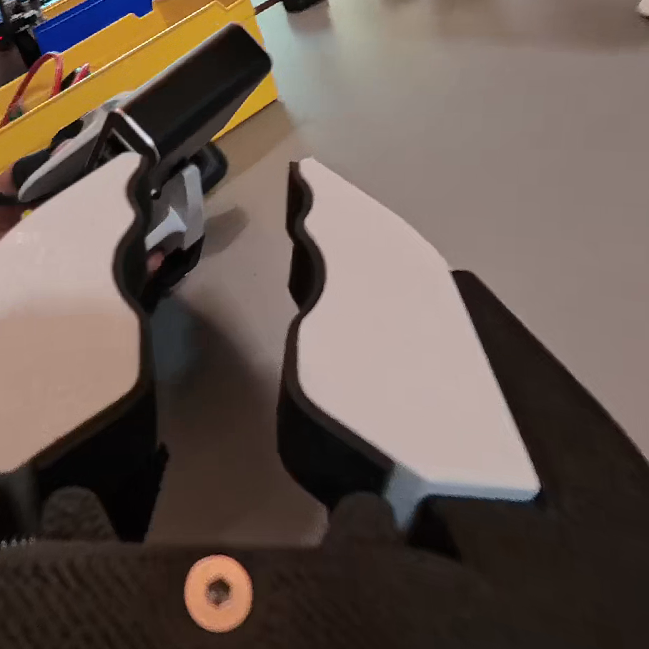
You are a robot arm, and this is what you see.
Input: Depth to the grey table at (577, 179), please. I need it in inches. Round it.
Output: 11 in.
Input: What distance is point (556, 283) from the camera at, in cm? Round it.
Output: 24 cm or so.
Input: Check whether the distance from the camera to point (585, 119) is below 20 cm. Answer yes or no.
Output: No
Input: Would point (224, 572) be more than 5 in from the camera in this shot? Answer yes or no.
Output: No
